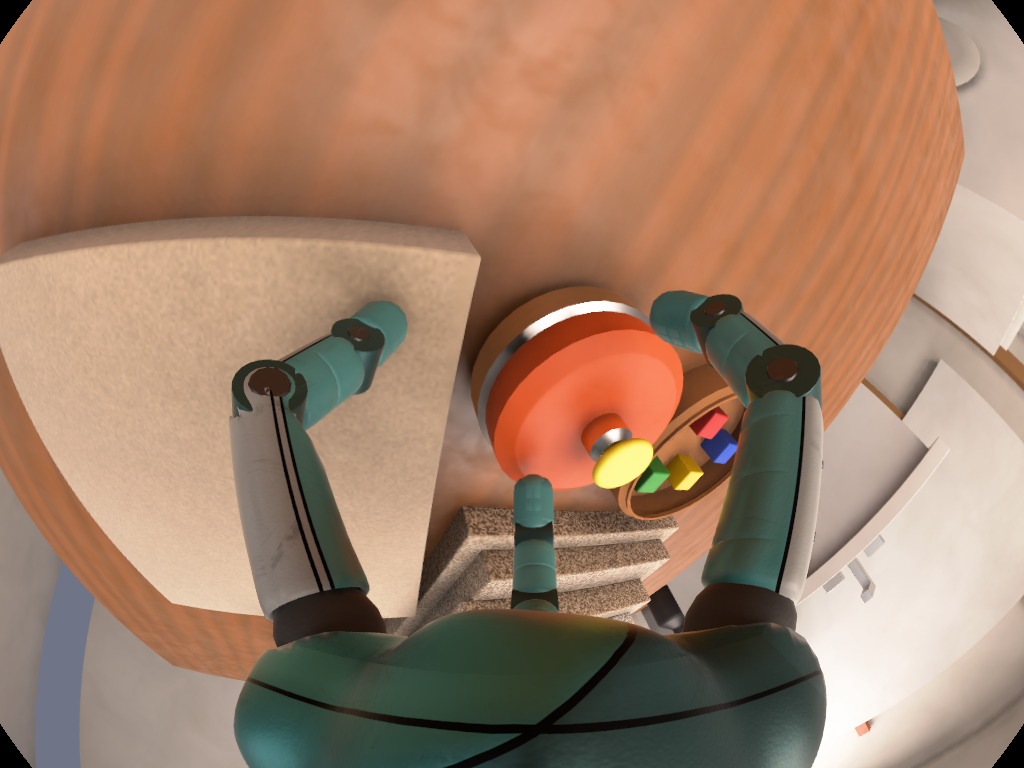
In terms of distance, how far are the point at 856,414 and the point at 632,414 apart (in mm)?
1071

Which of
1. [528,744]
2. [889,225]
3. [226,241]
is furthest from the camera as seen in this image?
[889,225]

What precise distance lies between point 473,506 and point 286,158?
27.0cm

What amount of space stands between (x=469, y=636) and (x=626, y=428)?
0.155 meters

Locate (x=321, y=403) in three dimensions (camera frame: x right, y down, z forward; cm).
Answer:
(-4.6, 0.5, 8.1)

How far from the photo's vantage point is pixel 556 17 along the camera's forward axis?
0.106 metres

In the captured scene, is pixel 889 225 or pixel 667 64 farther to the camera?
pixel 889 225

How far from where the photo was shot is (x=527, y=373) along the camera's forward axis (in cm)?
15.7

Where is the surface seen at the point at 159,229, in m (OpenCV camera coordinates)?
(-0.146, -0.064, 0.094)

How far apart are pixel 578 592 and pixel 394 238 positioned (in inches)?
13.87

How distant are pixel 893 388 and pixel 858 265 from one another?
1.963 metres

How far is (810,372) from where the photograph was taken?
60mm

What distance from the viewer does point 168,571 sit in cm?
19.0

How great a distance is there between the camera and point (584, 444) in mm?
179

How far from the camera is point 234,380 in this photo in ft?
0.213

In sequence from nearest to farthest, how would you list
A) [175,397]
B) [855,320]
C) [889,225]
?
[175,397]
[889,225]
[855,320]

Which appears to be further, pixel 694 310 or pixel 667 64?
pixel 667 64

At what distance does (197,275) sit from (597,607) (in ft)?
1.322

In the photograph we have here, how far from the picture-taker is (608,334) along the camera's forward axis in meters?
0.154

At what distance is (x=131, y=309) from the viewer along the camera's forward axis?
3.60 inches

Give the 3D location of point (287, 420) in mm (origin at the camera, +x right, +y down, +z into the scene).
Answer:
(-45, 7, 65)

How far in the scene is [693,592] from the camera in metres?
1.048

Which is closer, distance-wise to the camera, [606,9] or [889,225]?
[606,9]
